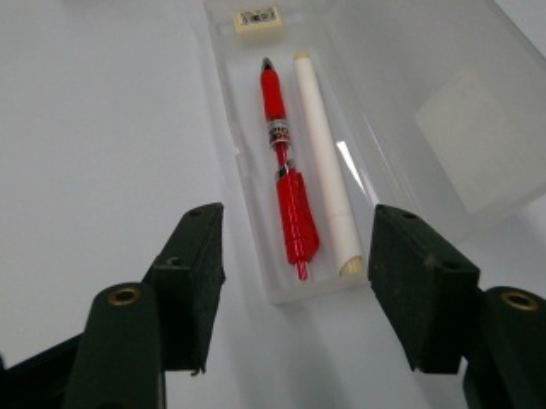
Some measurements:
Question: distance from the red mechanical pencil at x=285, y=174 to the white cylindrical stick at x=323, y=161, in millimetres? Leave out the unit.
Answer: 21

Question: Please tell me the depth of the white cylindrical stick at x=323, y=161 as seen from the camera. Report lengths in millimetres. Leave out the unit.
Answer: 193

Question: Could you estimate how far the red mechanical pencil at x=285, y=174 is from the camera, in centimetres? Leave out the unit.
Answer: 18.9

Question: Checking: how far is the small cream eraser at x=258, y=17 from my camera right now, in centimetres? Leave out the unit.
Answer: 24.9

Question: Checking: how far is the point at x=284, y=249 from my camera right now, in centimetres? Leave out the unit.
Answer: 18.2

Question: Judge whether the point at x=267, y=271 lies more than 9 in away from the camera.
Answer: no

